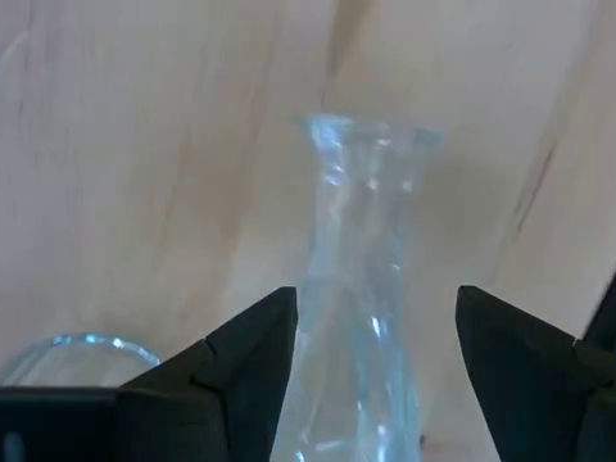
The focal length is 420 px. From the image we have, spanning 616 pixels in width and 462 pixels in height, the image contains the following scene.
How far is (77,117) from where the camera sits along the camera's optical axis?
4.73 inches

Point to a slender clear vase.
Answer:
[361,231]

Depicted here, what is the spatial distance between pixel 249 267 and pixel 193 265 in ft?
0.059

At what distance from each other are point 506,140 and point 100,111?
0.121 meters

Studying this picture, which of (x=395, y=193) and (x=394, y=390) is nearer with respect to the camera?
(x=395, y=193)

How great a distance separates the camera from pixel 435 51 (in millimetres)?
118

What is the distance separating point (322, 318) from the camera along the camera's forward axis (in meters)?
0.145

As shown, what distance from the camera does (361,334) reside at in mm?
148

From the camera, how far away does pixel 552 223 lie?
0.140m

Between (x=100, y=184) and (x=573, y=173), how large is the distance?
0.151 meters

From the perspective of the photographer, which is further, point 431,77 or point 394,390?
point 394,390

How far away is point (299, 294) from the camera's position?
0.142 meters

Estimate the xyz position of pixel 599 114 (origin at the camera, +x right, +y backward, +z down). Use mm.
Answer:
(95, -127, -38)

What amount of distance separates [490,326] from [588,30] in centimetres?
10.0

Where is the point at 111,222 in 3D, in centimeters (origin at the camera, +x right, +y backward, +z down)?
(-5.9, -13.1, -0.2)

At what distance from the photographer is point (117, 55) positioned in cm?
11.5

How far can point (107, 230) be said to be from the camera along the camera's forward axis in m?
0.132

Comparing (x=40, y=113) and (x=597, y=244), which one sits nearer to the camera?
(x=40, y=113)
